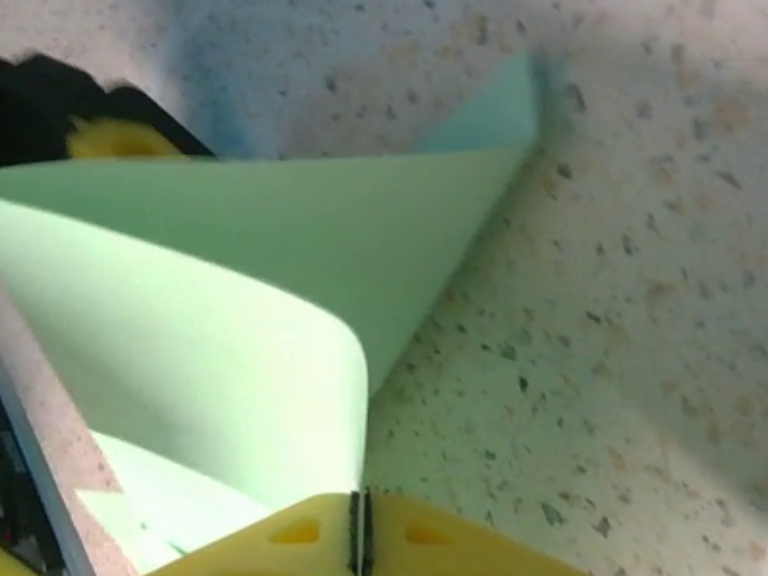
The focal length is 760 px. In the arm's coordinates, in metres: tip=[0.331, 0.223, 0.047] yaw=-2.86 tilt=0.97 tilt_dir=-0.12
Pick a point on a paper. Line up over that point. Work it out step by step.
Paper: at (221, 310)
Going straight down, the gripper lands at: (574, 457)
Error right in the picture ≈ -0.020 m
Error up in the picture ≈ 0.027 m
Picture right, in the arm's axes = (cos(yaw), sin(yaw)) = (cos(-2.86), sin(-2.86)) = (-0.961, -0.278)
Picture up, in the arm's axes = (-sin(yaw), cos(yaw)) = (0.278, -0.961)
Move = error right × picture right + error up × picture up = -0.020 × (-0.961, -0.278) + 0.027 × (0.278, -0.961) = (0.027, -0.020) m
New position = tip + move = (0.331, 0.223) + (0.027, -0.020) = (0.358, 0.203) m
Distance to move = √(0.027² + (-0.020)²) = 0.034 m
Lined up before moving (within 0.02 m)? 0.034 ≥ 0.02, so no
